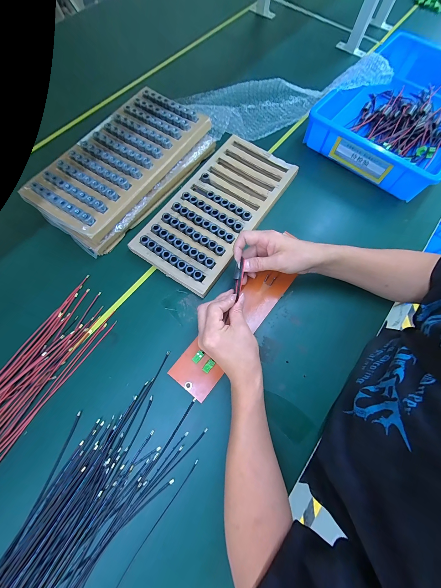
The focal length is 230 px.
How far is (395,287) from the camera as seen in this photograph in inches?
14.68

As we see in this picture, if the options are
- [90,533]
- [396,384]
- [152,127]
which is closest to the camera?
[396,384]

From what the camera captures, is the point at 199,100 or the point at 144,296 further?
the point at 199,100

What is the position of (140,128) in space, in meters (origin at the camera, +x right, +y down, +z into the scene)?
(-0.164, -0.337, 0.459)

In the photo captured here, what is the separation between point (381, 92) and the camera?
59.3 cm

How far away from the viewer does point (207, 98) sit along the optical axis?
0.533 metres

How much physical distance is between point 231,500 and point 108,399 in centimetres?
22.2

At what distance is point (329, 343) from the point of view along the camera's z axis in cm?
40.1

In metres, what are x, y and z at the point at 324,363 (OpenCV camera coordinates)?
(0.180, 0.119, 0.388)

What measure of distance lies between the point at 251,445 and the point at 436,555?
0.563 ft

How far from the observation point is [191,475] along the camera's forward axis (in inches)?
12.80

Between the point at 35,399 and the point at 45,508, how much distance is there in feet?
0.466

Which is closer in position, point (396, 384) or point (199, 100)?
point (396, 384)

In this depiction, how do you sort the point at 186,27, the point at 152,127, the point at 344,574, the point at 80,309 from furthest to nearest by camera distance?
the point at 186,27, the point at 152,127, the point at 80,309, the point at 344,574

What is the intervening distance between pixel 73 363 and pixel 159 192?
0.354m

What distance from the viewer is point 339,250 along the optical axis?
0.362 meters

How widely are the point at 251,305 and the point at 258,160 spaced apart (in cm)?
33.7

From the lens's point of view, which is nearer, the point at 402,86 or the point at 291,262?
the point at 291,262

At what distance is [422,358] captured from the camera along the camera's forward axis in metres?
0.249

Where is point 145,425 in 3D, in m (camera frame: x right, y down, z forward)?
(-0.115, 0.201, 0.344)

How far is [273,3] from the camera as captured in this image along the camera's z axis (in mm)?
769

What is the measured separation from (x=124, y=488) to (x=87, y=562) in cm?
8.2

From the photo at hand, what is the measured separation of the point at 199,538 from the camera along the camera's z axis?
1.016 feet
